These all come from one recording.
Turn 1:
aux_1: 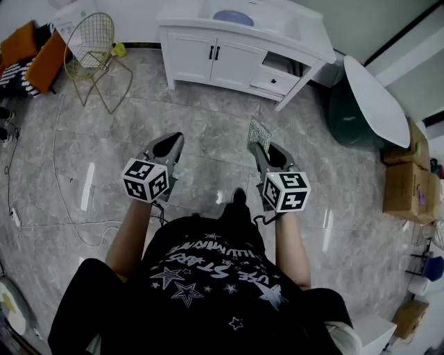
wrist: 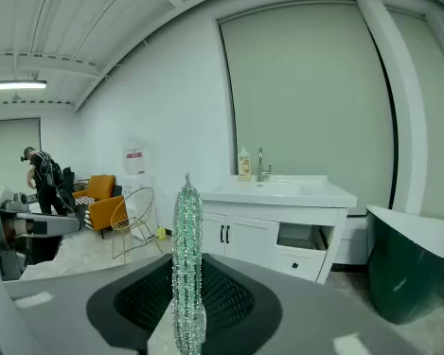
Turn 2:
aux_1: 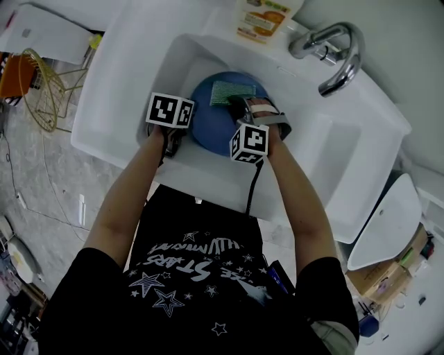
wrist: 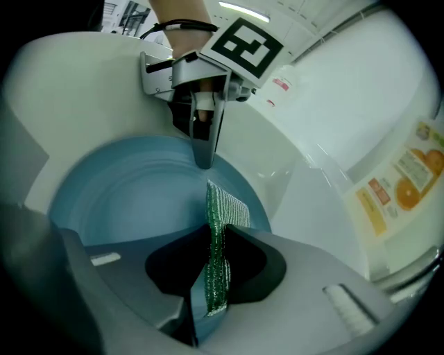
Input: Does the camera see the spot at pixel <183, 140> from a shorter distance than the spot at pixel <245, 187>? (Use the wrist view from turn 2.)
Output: yes
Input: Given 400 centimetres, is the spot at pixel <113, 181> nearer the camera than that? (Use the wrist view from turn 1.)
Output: yes
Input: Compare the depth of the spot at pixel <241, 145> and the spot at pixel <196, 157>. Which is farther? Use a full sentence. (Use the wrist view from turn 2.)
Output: Of the spot at pixel <241, 145> and the spot at pixel <196, 157>, the more distant from the viewpoint is the spot at pixel <241, 145>.
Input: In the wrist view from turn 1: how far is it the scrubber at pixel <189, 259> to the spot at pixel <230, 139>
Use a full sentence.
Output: The distance of the scrubber at pixel <189, 259> from the spot at pixel <230, 139> is about 124.3 centimetres.
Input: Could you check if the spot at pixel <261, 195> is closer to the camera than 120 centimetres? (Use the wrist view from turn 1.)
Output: yes
